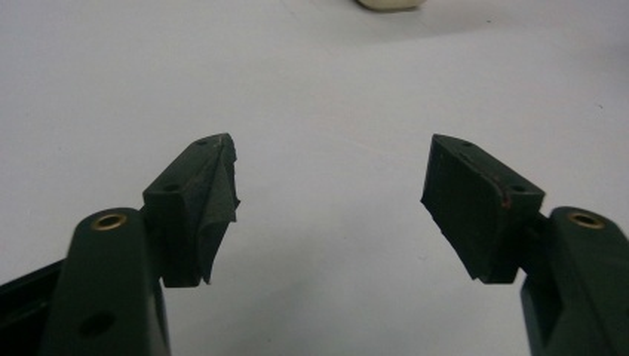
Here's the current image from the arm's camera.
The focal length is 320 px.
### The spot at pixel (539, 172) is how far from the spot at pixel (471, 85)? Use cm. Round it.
Around 9 centimeters

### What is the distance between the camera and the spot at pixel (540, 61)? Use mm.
Around 298 millimeters

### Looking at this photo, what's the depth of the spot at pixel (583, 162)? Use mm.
Around 215 millimeters

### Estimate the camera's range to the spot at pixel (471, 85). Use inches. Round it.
Around 10 inches

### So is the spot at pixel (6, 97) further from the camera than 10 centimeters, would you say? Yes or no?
Yes

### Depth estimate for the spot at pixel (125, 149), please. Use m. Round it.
Around 0.17 meters

